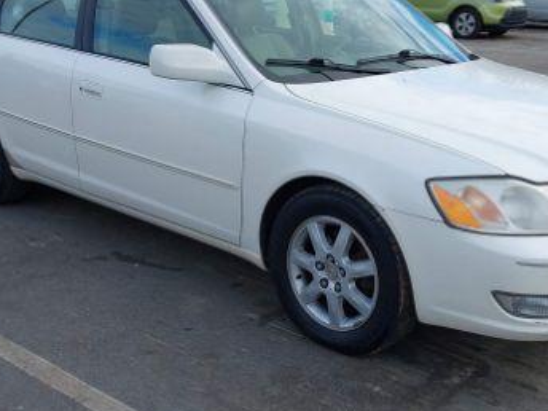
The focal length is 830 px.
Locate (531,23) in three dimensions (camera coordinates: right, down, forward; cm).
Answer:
(657, -467, 2079)

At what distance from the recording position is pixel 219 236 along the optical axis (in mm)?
3914

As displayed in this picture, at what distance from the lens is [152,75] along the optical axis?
13.3 feet

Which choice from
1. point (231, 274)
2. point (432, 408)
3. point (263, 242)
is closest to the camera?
point (432, 408)

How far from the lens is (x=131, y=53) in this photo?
424cm

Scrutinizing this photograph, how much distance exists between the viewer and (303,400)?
3.18 metres

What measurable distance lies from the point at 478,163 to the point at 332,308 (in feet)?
3.04

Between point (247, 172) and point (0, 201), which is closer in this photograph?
point (247, 172)

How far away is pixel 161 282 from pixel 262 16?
1435 mm

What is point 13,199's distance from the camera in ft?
17.9

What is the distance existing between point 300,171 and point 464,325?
3.00 feet

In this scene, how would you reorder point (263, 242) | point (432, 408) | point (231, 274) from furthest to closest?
point (231, 274)
point (263, 242)
point (432, 408)

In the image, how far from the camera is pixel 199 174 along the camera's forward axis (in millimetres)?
3870

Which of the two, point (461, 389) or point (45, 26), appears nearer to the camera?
point (461, 389)

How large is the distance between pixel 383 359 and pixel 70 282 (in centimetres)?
174

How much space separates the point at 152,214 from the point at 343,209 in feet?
4.26

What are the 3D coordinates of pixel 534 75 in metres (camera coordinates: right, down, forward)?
(1.44, -0.72, 4.51)

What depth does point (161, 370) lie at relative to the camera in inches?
135

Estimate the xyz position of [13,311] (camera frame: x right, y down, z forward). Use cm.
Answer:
(-122, 50, 399)

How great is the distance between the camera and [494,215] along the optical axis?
9.77 ft

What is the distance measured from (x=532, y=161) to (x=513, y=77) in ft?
4.50

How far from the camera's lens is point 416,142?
3154 mm
